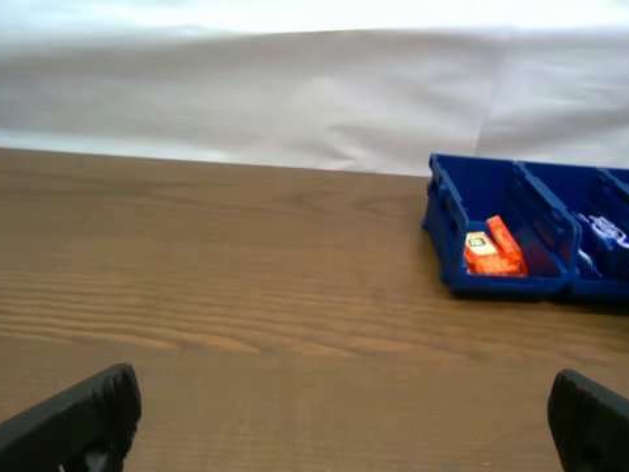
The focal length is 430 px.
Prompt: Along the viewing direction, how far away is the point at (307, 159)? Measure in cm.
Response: 61.8 centimetres.

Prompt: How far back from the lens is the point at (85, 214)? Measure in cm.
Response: 48.5 centimetres.

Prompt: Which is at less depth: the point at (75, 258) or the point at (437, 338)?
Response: The point at (437, 338).

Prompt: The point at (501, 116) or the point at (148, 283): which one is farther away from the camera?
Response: The point at (501, 116).

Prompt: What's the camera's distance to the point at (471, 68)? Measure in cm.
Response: 53.4 centimetres.

